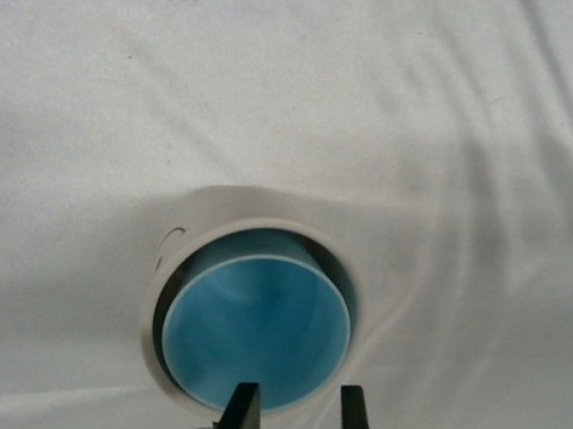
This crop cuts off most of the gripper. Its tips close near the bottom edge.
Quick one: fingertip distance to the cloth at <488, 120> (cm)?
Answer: approx 21.7 centimetres
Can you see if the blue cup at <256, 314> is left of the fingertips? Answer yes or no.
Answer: Yes
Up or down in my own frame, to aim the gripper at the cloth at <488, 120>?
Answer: Up.
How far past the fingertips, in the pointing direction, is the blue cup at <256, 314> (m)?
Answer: About 0.097 metres.
